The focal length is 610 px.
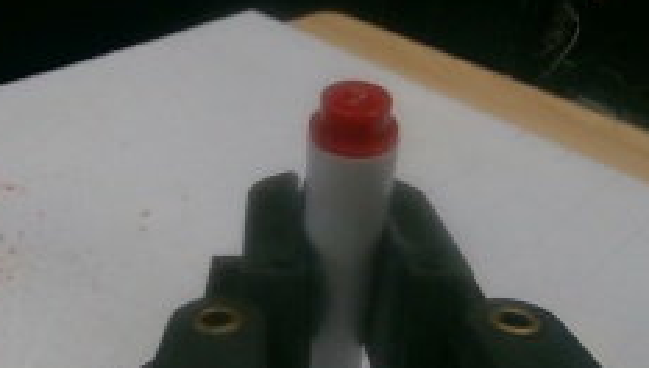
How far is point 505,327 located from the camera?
2.79 inches

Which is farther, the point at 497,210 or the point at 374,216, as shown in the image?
the point at 497,210

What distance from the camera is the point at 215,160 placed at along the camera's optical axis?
351mm

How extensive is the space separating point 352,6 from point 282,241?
4.394 ft

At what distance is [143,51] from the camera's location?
472 millimetres

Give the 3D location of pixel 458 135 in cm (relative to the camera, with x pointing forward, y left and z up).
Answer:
(38.9, -8.3, 3.0)

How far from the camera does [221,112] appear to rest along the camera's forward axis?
1.306 ft

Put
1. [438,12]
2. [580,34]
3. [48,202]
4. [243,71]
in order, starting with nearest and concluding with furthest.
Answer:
[48,202] → [243,71] → [438,12] → [580,34]

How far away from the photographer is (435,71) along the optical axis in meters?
0.500

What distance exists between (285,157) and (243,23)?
21.3cm

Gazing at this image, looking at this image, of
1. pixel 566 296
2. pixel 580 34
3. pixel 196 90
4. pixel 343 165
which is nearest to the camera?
pixel 343 165

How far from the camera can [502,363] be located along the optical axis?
0.064m

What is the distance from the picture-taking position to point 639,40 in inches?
67.16

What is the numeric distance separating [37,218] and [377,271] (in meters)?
0.260

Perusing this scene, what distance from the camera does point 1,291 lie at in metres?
0.256

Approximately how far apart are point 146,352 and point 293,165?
15.0 centimetres

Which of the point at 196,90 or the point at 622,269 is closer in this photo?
the point at 622,269

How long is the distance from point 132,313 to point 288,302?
19.4 cm

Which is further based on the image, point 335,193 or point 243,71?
point 243,71

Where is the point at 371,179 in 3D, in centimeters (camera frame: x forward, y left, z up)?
(8.1, -0.6, 0.1)

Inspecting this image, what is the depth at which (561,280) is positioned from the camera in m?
0.287

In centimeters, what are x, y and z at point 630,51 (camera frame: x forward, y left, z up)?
(173.1, -83.4, 36.1)

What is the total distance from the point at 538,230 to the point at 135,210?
0.208 meters
